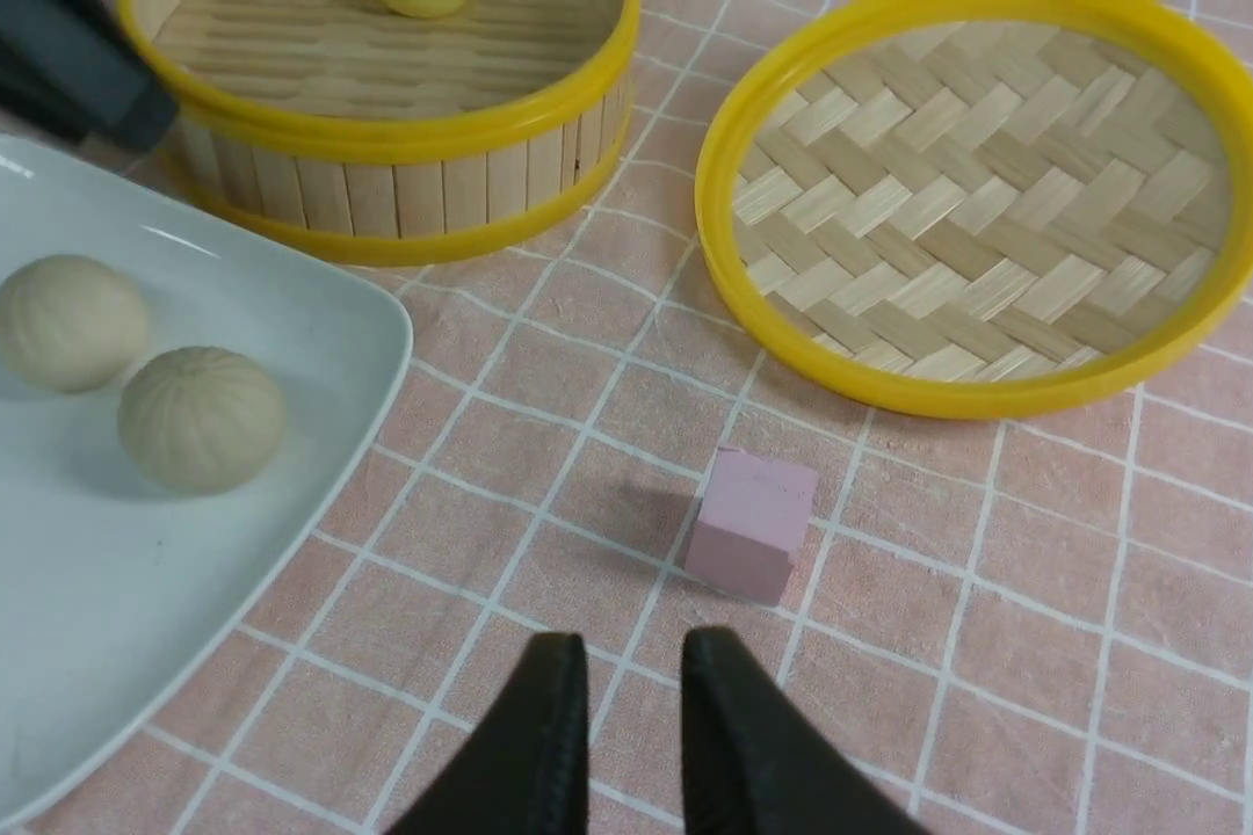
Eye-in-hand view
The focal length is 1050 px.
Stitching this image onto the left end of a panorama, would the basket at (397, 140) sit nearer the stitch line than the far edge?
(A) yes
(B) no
B
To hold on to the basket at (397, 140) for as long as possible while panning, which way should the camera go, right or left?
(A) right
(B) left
B
